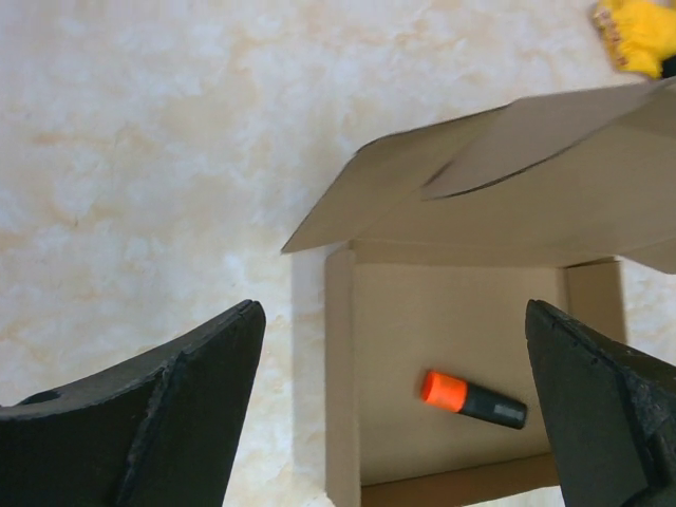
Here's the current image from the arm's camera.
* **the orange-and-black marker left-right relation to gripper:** Right.
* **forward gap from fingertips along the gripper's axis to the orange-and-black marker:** 2.9 in.
